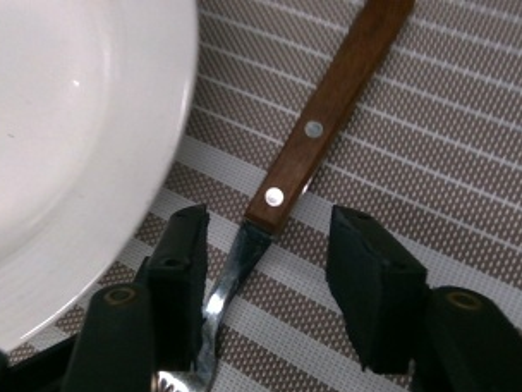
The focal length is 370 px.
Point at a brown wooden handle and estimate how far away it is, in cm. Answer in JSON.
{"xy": [376, 24], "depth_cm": 13.4}
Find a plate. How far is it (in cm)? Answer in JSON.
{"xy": [30, 91], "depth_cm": 16.0}
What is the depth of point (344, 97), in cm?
13.1
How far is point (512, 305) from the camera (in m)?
0.121
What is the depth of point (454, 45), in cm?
13.8
